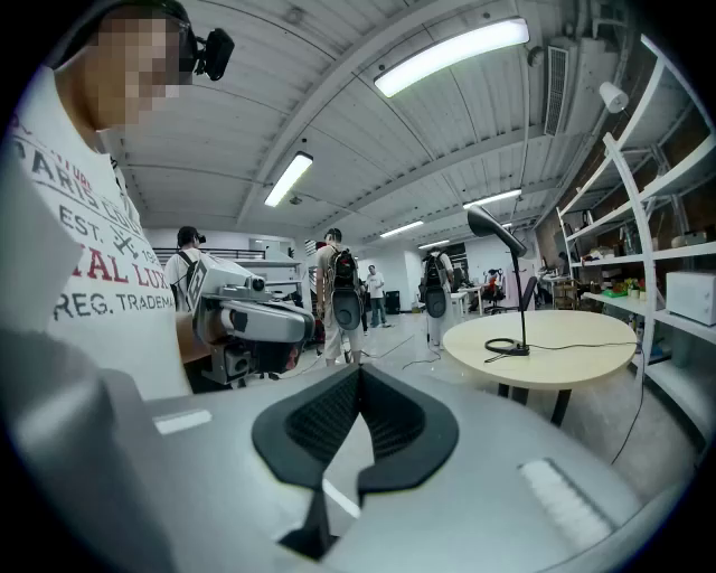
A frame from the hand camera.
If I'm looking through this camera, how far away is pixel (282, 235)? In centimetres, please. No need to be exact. 386
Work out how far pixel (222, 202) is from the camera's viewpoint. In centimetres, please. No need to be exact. 241
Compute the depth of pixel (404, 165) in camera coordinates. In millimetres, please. 2298
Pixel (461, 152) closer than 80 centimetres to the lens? Nope.
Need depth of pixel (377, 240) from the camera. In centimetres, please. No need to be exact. 500
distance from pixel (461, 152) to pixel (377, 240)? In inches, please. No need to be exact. 131
